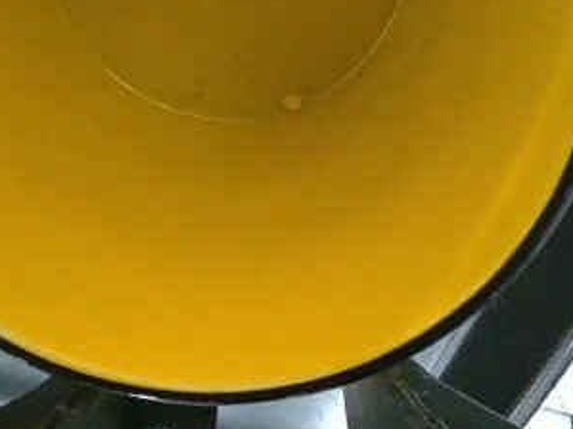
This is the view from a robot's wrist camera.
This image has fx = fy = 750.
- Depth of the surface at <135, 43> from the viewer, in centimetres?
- 14.9cm
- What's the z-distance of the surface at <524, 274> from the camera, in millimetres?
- 194mm
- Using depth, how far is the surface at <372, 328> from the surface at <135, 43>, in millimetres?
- 83mm
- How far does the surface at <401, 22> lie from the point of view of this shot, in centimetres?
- 14.1cm
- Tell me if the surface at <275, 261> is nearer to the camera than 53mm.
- No
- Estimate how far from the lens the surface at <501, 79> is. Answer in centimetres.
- 9.7cm
